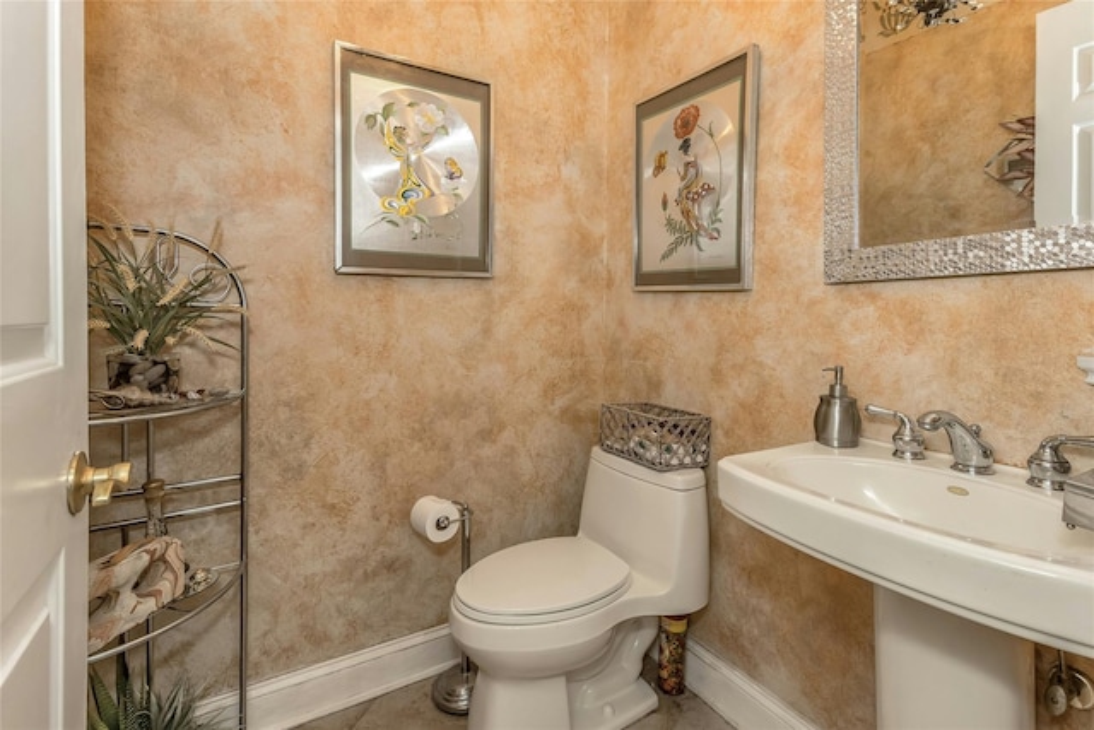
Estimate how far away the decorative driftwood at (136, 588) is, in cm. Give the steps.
Edge pixels: (178, 539), (89, 654)
Physical size ≈ 28.7 cm
Size in pixels = √((178 − 89)² + (654 − 539)²) = 145 px
Focal length ≈ 560 px
Distance from the camera = focal length × physical size / size in pixels = 560 × 28.7 / 145 = 110.8 cm
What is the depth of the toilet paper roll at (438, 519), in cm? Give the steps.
Edge pixels: (409, 517), (461, 517)
Physical size ≈ 15.0 cm
Size in pixels = 461 − 409 = 52 px
Distance from the camera = focal length × physical size / size in pixels = 560 × 15.0 / 52 = 161.5 cm
